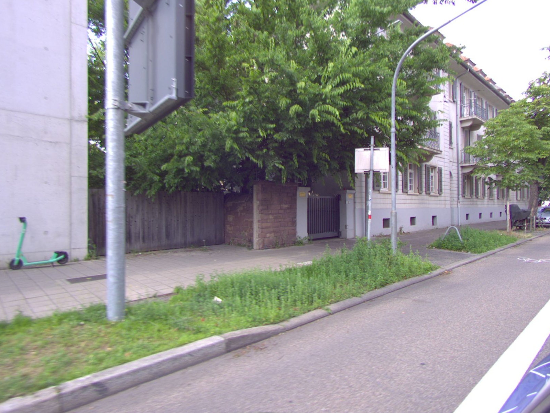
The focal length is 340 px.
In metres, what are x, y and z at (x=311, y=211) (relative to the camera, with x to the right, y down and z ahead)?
(1.46, 0.21, 13.65)

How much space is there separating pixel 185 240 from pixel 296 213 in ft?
13.1

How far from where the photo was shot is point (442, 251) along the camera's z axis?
1152 cm

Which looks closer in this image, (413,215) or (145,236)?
(145,236)

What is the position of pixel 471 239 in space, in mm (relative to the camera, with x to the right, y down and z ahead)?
(7084, 1136, 12537)

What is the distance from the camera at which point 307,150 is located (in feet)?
33.7

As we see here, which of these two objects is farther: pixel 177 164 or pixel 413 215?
pixel 413 215

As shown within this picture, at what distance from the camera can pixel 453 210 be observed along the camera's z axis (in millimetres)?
24314

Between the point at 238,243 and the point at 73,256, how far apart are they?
208 inches

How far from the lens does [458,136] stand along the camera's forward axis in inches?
979

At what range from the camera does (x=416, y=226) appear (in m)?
19.0

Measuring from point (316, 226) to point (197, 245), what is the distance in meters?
6.59

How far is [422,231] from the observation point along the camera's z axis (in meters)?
19.6

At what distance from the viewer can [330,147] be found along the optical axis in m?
10.8

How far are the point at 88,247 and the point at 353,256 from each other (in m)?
7.21

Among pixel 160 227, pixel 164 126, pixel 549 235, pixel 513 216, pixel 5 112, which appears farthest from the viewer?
pixel 513 216

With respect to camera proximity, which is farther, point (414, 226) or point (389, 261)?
point (414, 226)

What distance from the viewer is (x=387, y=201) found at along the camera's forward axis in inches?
668

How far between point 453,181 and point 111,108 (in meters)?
24.8

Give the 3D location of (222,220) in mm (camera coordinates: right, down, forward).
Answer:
(-1968, 489, 12822)

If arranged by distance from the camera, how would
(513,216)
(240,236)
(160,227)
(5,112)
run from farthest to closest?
1. (513,216)
2. (240,236)
3. (160,227)
4. (5,112)

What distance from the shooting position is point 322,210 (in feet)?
53.5

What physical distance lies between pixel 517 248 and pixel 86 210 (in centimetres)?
1467
